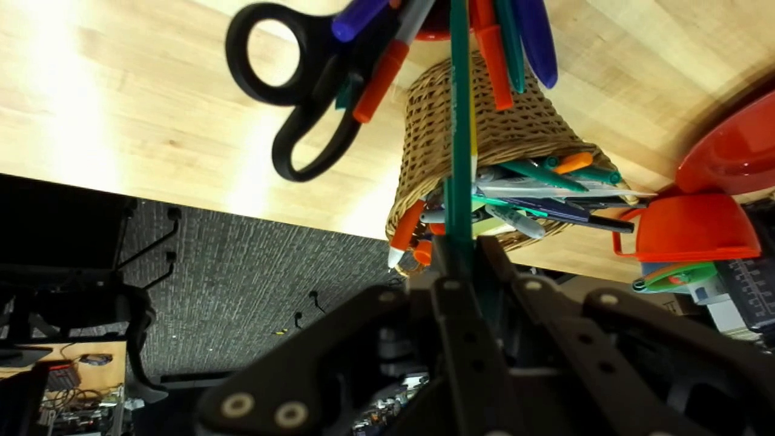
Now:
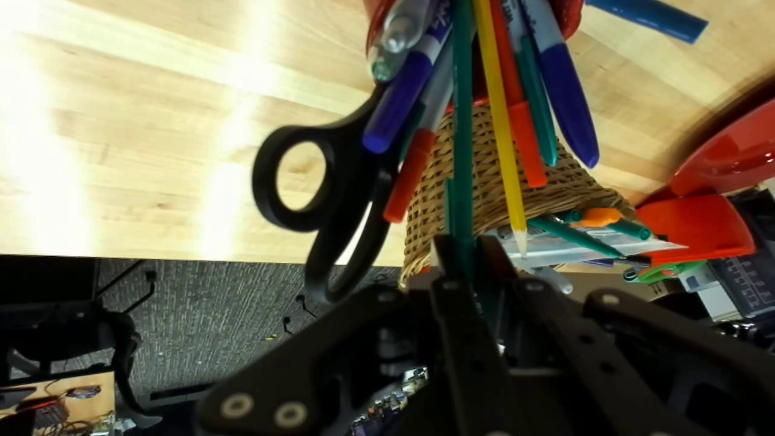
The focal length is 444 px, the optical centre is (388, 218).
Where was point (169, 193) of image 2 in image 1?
[180, 130]
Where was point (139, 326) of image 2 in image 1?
[156, 305]
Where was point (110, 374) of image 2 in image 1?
[123, 344]
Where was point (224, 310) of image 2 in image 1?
[238, 299]
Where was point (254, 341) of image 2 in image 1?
[265, 333]
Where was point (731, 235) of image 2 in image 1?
[735, 235]
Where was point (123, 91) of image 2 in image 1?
[142, 15]
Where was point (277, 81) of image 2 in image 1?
hidden
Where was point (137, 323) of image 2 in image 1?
[154, 302]
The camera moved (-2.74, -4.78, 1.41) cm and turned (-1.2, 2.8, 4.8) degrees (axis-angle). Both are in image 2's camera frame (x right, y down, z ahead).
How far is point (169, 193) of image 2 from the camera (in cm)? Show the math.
Same point in image 1: (180, 130)
Lens distortion: small
Corrected for the turn = (180, 130) rotated by (1.2, -2.8, -4.8) degrees = (145, 137)
Disparity in y = 137 - 193 = -56 px
Pixels from centre = 137 - 218 = -81 px
Depth = (focal length * move down - pixels from centre * move ahead) / disparity = (444 * (-4.78) - (-81) * 1.41) / (-56) = (-2122.32 - (-114.21)) / (-56) = -2008.11 / (-56) = 35.9 cm
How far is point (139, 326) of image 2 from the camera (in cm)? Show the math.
Same point in image 1: (156, 305)
Lens distortion: small
Corrected for the turn = (156, 305) rotated by (1.2, -2.8, -4.8) degrees = (137, 318)
Disparity in y = 318 - 326 = -8 px, too small to triangulate
Estimated depth: about 325.6 cm
